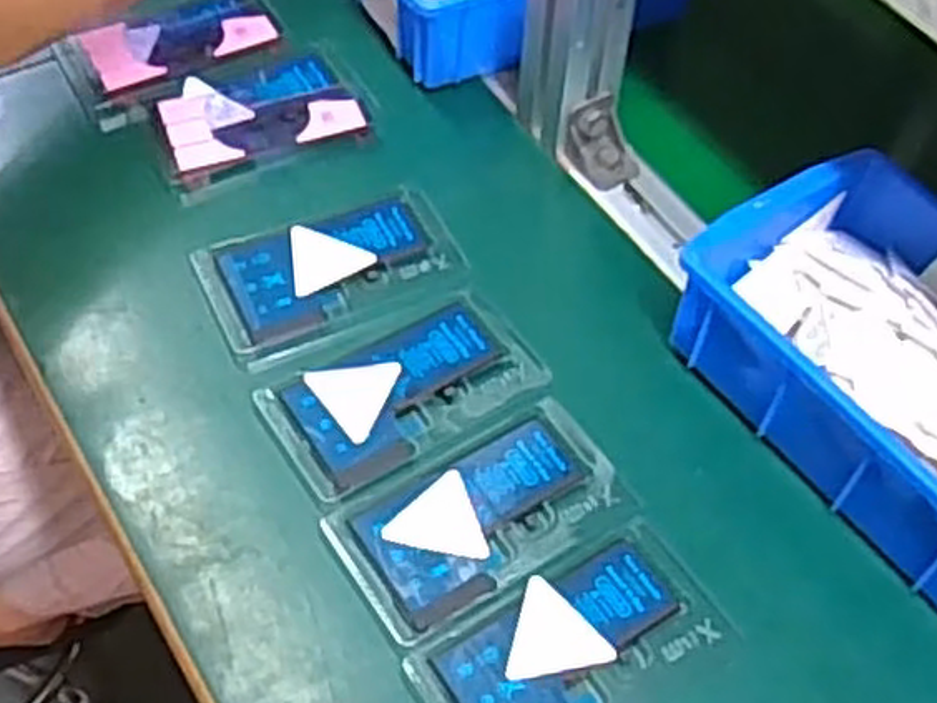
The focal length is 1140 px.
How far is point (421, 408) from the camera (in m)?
0.536
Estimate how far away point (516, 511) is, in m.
0.502
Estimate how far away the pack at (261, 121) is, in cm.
63.7
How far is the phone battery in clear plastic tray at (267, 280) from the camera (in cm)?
58.0
